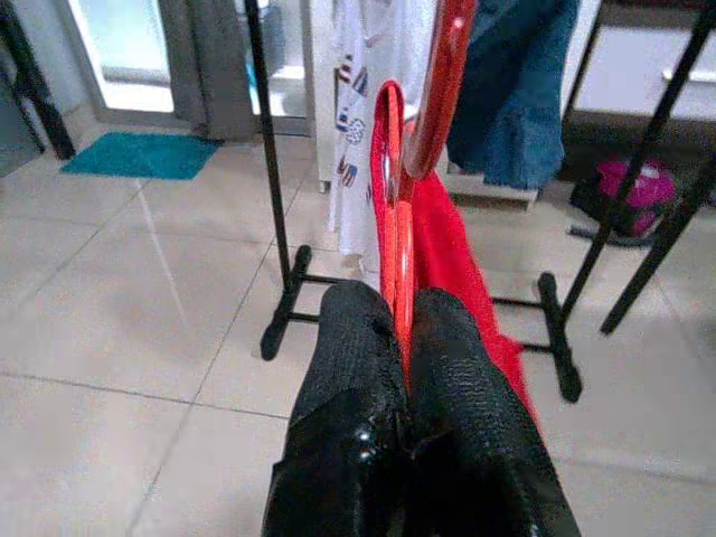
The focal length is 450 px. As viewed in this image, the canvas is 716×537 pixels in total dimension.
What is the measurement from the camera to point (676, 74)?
695 mm

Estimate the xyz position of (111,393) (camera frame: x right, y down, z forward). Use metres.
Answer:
(-0.514, 0.268, 0.936)

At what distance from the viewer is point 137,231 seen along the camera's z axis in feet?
4.34

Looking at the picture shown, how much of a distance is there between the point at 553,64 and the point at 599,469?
2.338ft

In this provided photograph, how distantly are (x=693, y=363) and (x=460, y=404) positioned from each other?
120.5cm

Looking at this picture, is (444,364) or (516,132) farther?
(516,132)

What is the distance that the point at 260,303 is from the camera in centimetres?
111.0

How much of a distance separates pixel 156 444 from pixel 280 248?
45.8cm

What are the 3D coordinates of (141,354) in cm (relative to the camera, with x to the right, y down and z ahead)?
(-48.1, 19.9, 99.9)

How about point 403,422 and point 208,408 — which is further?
point 208,408

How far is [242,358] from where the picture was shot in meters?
0.99

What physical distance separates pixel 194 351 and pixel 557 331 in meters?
0.82

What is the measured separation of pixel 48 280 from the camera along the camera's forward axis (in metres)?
1.17

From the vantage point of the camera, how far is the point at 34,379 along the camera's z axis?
0.96m

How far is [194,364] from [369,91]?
2.190ft

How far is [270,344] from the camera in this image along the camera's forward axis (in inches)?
38.72

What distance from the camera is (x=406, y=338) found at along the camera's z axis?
0.265 ft

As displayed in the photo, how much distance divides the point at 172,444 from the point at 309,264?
54.4cm

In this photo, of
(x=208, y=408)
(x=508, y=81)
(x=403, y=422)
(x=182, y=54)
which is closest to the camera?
(x=403, y=422)

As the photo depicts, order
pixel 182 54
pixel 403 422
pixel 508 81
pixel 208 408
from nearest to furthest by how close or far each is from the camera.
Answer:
pixel 403 422 < pixel 508 81 < pixel 208 408 < pixel 182 54

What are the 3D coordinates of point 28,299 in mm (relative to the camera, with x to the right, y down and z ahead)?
(-823, 86, 1124)

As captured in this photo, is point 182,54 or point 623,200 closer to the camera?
point 623,200

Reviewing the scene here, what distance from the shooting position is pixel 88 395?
0.94 metres
